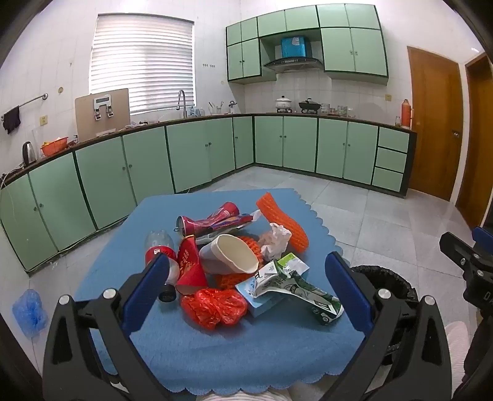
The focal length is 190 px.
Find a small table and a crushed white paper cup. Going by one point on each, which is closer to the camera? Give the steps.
Small table: pixel (215, 348), depth ~ 19.4 cm
Crushed white paper cup: pixel (229, 254), depth ~ 25.7 cm
Compare the depths: 19.4 < 25.7
Closer to the camera: small table
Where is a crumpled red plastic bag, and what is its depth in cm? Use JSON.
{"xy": [214, 305], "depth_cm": 22.0}
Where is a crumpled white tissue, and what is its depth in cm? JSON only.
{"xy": [275, 241], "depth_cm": 33.1}
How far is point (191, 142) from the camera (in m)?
1.812
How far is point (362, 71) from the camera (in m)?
1.461
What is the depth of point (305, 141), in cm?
219.2
